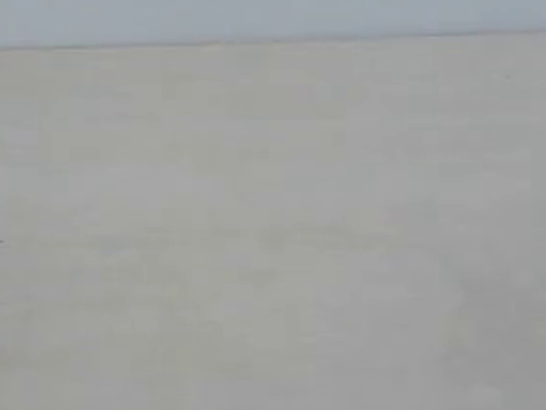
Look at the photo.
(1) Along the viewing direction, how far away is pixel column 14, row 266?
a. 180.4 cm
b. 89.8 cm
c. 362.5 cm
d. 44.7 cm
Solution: d
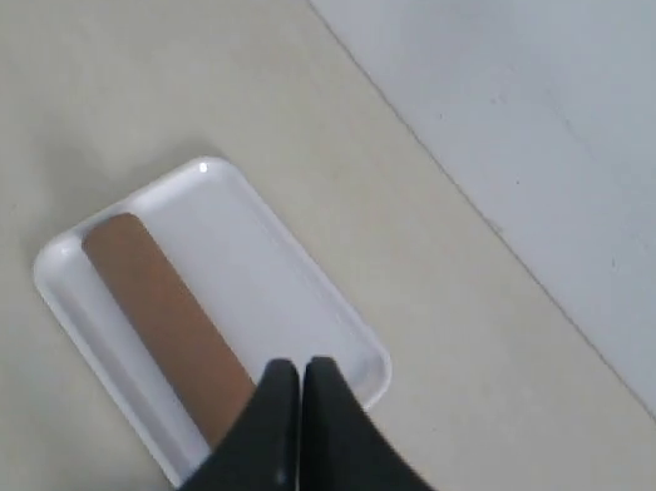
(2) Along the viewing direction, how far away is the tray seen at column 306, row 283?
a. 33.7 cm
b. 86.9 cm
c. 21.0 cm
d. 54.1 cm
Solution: d
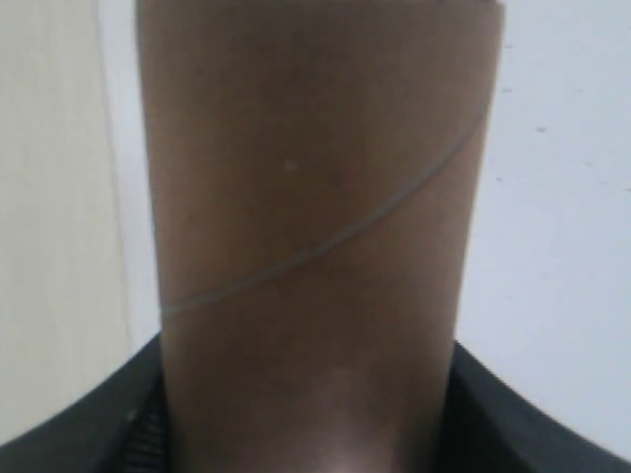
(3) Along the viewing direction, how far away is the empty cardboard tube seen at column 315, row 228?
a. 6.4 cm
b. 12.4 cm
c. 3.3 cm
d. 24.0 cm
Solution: a
